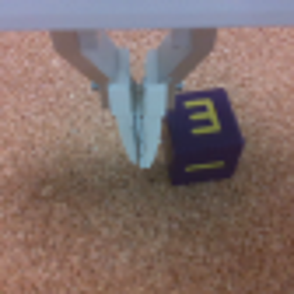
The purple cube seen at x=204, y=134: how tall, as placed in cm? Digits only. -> 3.7
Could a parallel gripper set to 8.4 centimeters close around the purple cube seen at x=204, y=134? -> Yes.
